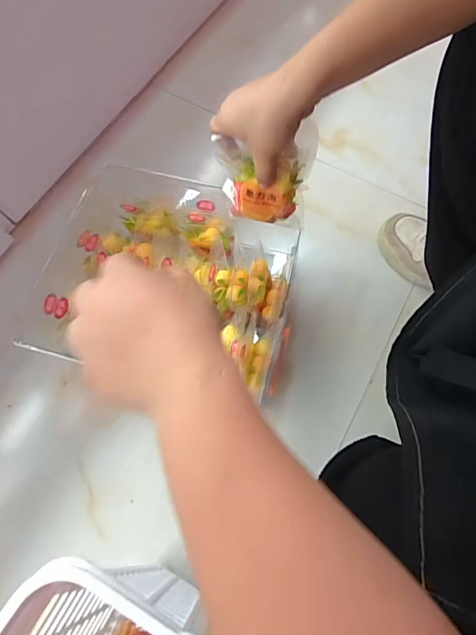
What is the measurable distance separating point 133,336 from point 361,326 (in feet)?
1.512

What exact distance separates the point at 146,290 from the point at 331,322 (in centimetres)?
43.5

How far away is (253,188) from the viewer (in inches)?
15.94

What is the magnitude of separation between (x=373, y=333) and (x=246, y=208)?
29.7 cm

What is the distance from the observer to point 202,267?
541 millimetres

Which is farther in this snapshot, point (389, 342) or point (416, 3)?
point (389, 342)

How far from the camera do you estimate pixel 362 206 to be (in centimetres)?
65.0

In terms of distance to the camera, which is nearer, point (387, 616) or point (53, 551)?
point (387, 616)

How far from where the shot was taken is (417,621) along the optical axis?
17.7 cm

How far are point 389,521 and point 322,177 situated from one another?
0.534m

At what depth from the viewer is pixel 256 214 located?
43.5 centimetres

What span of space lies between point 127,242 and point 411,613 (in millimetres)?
486

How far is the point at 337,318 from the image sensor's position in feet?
2.069

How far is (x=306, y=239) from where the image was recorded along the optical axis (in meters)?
0.634

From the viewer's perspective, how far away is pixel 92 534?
576 mm

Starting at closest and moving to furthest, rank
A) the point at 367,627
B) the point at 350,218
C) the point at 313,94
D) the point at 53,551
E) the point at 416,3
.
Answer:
the point at 367,627 < the point at 416,3 < the point at 313,94 < the point at 53,551 < the point at 350,218

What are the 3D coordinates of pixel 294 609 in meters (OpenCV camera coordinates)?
(0.019, 0.091, 0.169)

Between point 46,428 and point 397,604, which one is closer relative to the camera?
point 397,604

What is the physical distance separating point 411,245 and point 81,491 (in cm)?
53.9

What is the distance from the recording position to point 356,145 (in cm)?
67.0

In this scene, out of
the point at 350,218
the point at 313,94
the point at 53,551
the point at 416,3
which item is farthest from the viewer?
the point at 350,218

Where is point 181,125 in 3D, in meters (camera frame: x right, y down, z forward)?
(-0.103, -0.358, 0.709)

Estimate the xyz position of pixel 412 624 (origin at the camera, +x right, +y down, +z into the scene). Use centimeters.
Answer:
(6.1, 10.0, 17.6)
